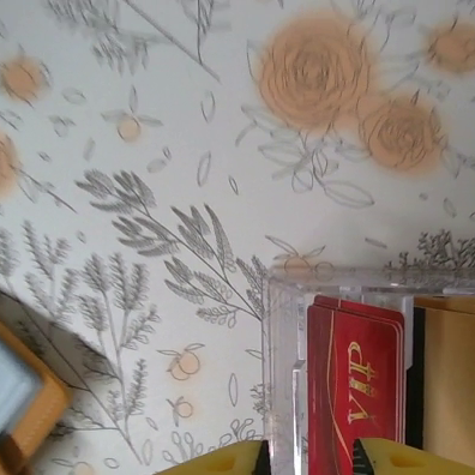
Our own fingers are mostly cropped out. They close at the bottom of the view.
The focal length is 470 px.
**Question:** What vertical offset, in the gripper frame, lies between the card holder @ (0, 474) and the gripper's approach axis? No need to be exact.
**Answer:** down: 0.07m

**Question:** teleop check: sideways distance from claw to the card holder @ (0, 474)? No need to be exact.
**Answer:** left: 0.12m

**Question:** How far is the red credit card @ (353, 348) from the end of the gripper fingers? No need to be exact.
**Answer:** 0.06m

